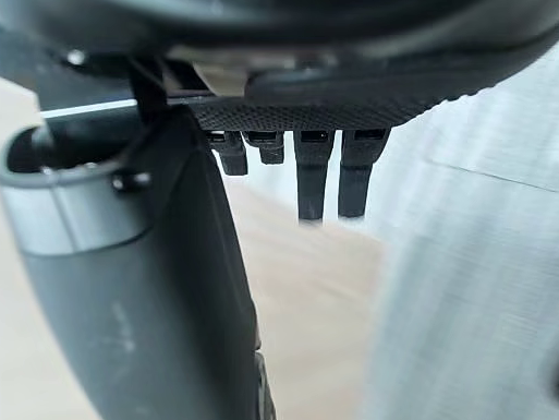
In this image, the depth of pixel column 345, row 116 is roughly 79 millimetres.
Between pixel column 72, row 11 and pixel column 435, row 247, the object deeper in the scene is pixel column 435, row 247.
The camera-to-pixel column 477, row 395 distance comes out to 502 millimetres.
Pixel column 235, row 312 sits 70 millimetres from the camera.
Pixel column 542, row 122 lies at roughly 527 millimetres from the camera.
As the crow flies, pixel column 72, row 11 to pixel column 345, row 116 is 54 millimetres.
